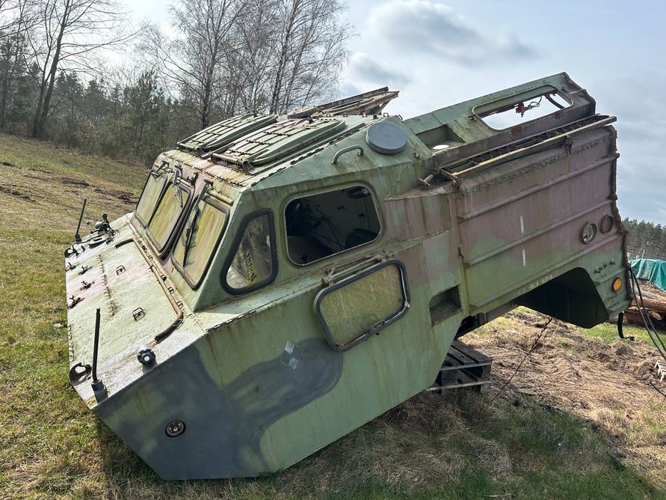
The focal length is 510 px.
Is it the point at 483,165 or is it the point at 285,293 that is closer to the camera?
the point at 285,293

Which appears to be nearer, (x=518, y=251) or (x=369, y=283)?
(x=369, y=283)

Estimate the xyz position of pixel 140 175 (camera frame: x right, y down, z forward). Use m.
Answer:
(-7.74, -2.98, 20.48)

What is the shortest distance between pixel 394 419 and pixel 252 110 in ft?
57.6

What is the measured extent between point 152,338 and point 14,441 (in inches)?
57.6

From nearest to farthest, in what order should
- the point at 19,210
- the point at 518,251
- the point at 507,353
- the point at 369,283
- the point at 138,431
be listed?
the point at 138,431, the point at 369,283, the point at 518,251, the point at 507,353, the point at 19,210

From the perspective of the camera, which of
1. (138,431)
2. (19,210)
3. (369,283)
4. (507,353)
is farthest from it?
(19,210)

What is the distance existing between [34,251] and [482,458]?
7.36 metres

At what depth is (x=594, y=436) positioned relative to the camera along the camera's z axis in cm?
533

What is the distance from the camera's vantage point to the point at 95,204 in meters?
13.2

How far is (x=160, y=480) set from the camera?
3504 mm

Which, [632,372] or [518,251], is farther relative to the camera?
[632,372]

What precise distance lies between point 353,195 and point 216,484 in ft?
7.96

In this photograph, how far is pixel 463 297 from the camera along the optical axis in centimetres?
416

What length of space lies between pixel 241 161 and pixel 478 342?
5.44 meters

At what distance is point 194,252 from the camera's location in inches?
149

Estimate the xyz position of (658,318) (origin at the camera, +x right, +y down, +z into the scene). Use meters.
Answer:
(7.91, 1.66, 12.34)

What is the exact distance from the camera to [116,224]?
697 cm

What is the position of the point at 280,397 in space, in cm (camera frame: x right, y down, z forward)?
(-35, 97, 335)

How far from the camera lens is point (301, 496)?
3.61 meters

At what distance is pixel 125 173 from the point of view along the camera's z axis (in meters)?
20.1

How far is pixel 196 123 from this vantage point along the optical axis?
23.1 metres

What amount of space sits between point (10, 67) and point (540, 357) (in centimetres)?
2696
